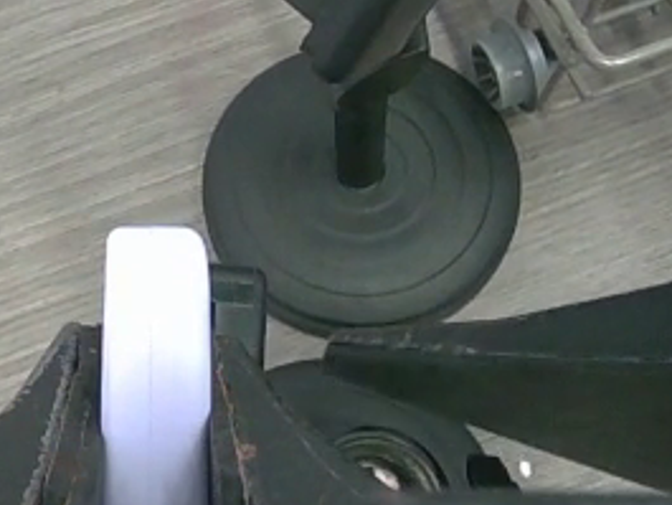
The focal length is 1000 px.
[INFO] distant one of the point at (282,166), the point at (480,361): The point at (282,166)
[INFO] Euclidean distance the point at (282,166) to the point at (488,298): 8 cm
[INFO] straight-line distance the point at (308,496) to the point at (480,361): 10 cm
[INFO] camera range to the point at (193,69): 38 cm
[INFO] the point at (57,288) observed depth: 35 cm
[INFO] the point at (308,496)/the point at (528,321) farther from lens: The point at (528,321)
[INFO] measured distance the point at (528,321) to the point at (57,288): 22 cm
